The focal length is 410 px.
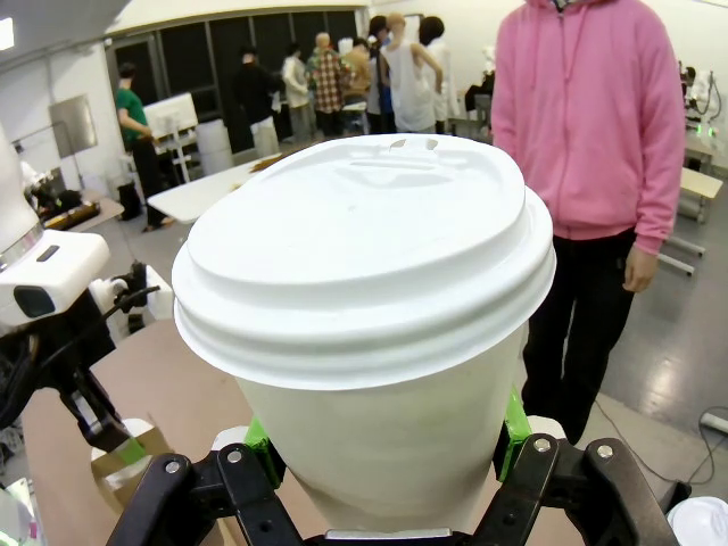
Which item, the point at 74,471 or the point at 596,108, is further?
the point at 596,108

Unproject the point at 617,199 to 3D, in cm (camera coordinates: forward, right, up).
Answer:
(71.9, 51.0, 16.8)

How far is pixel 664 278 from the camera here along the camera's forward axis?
2.238 meters

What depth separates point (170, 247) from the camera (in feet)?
11.642

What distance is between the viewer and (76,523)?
0.438m

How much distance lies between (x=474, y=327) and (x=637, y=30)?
0.834m

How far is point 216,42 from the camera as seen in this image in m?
5.282

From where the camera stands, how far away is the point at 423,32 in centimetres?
306.4

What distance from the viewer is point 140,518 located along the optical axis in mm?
70

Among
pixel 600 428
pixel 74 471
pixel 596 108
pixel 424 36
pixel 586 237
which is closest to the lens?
pixel 74 471

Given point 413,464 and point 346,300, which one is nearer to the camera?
point 346,300

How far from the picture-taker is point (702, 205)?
9.567 ft

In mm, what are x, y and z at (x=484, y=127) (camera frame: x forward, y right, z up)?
(4169, 1298, 1683)

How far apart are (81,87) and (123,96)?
79.63 inches

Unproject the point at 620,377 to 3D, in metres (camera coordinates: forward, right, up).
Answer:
(1.645, 1.194, -0.439)

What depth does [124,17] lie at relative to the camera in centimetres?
423.4

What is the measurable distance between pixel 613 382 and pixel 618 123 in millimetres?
1398

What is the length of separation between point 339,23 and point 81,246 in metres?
7.085

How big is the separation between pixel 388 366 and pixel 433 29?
372.3cm

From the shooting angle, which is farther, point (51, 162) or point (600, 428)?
point (51, 162)

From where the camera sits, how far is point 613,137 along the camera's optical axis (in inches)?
26.15

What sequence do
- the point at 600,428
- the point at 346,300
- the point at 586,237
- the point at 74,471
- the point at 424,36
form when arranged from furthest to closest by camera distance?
the point at 424,36
the point at 600,428
the point at 586,237
the point at 74,471
the point at 346,300

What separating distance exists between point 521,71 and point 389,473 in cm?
90.1
